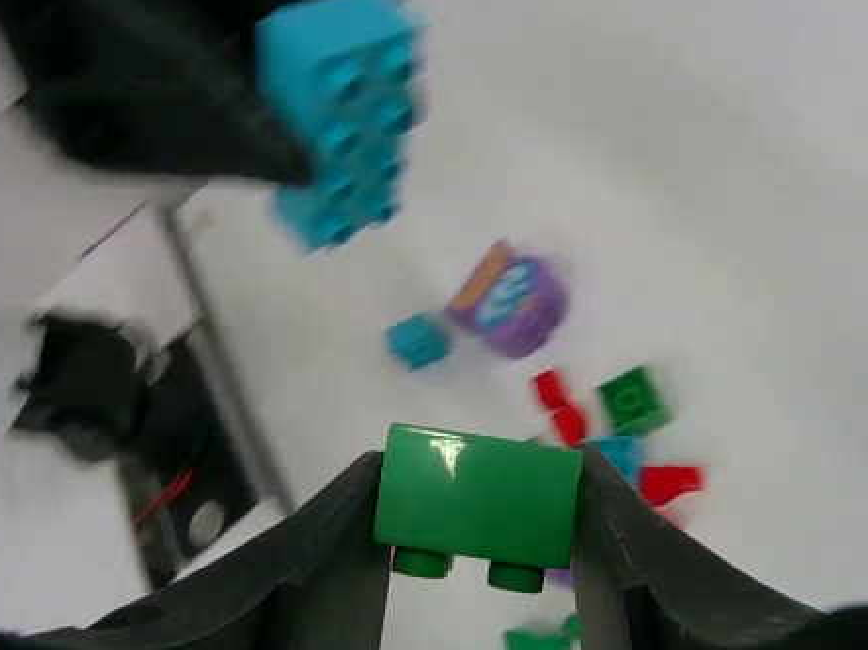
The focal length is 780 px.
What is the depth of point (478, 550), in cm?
12.3
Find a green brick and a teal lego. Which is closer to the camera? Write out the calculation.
Green brick: at (491, 499), depth: about 12.4 cm
Teal lego: at (338, 57), depth: about 17.5 cm
Comparison: 12.4 < 17.5
Closer: green brick
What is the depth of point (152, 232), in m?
0.752
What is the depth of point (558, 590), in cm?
43.7
